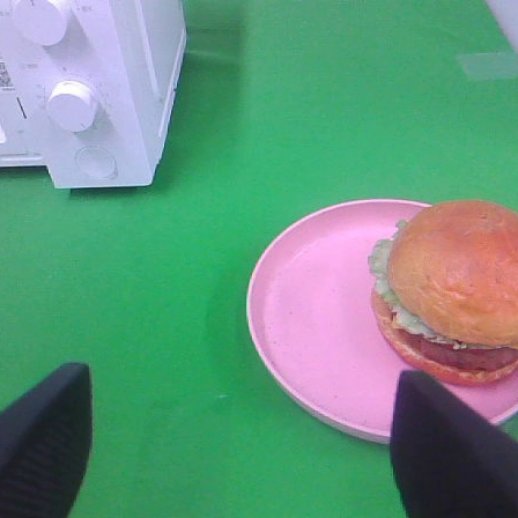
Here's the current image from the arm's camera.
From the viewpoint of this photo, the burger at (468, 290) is 0.335 m away.
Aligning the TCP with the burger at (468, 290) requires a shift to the right.
